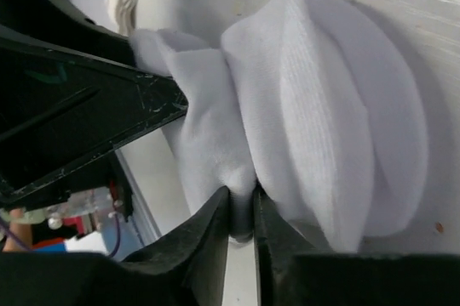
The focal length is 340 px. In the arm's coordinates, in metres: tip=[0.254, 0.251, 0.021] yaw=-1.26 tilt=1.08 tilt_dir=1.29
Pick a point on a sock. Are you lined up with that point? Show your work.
Sock: pixel (342, 113)
Spot straight below the gripper: (268, 187)
Error right in the picture: about 0.052 m
Error up in the picture: about 0.048 m
Picture right, in the arm's axes = (cos(yaw), sin(yaw)) = (cos(-1.26), sin(-1.26)) = (0.306, -0.952)
Picture up, in the arm's axes = (-sin(yaw), cos(yaw)) = (0.952, 0.306)
Move = error right * picture right + error up * picture up = 0.052 * (0.306, -0.952) + 0.048 * (0.952, 0.306) = (0.062, -0.035) m
New position = tip + move = (0.254, 0.251) + (0.062, -0.035) = (0.316, 0.216) m
Length of the move = sqrt(0.062^2 + (-0.035)^2) = 0.071 m
Lined up (within 0.02 m)? 0.071 >= 0.02, so no
